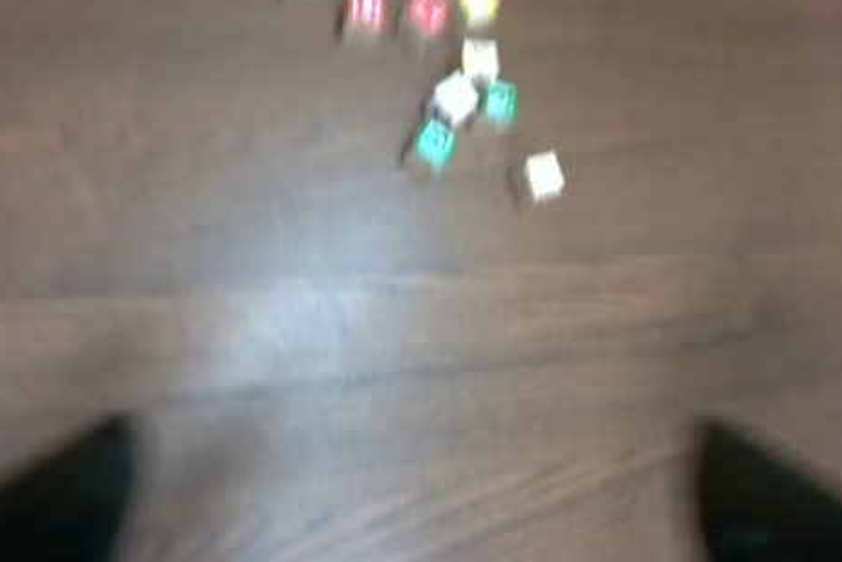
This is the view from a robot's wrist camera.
Are the gripper fingertips closer than 950 mm to the green-faced block at pixel (434, 140)? -> yes
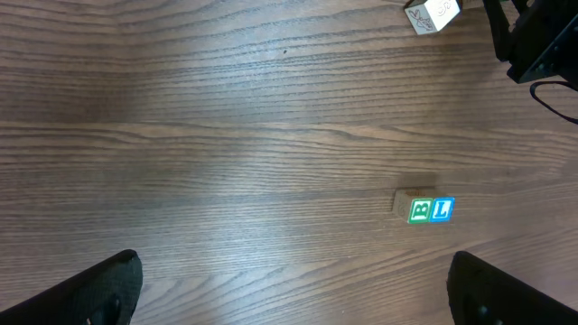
Are the gripper fingertips closer than 160 mm to the blue-L block at pixel (444, 203)? -> no
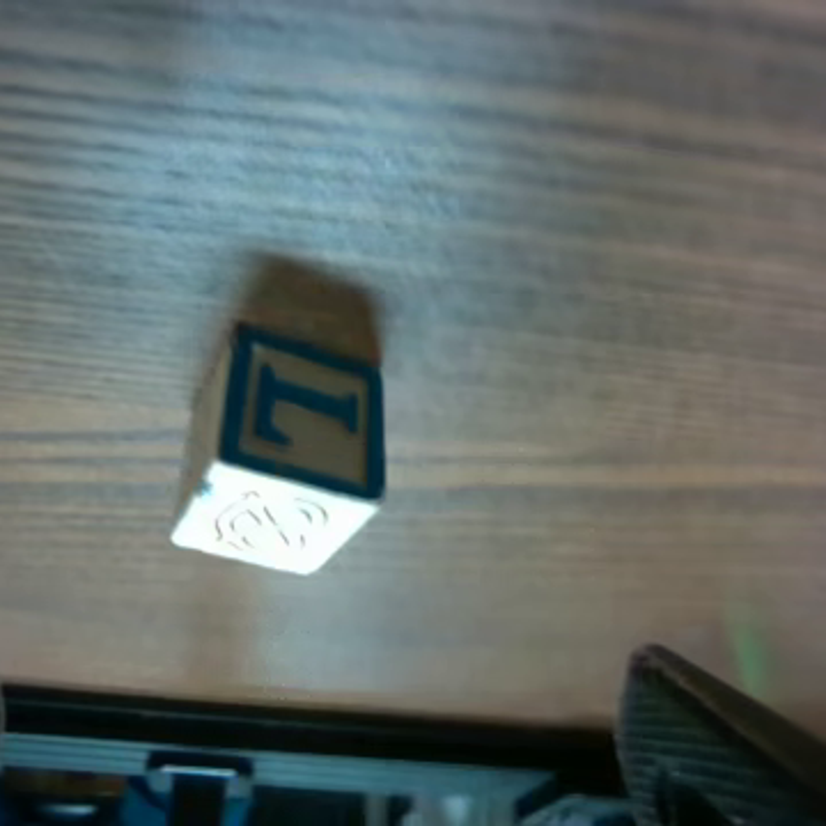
Are the gripper fingertips closer than 10 mm to the block at pixel (283, 466)? -> no
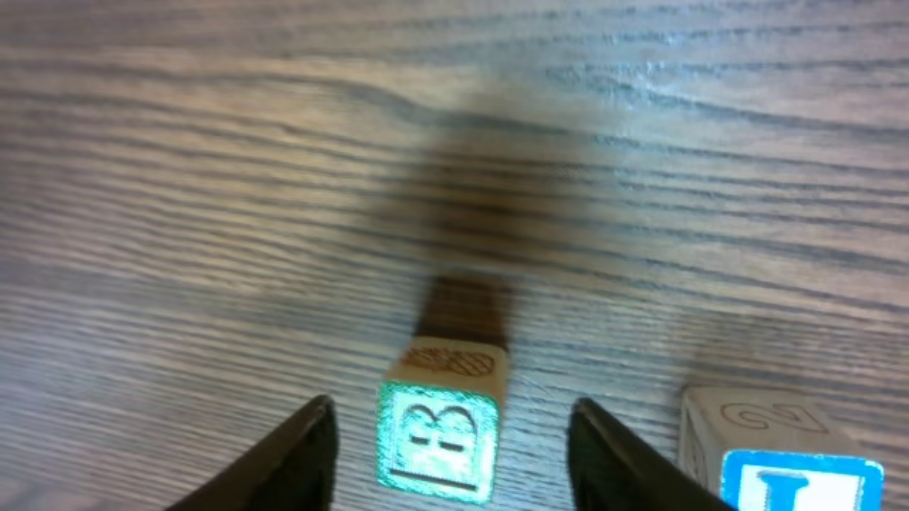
Are the gripper fingertips closer than 43 mm to the blue-L block at pixel (774, 481)? -> no
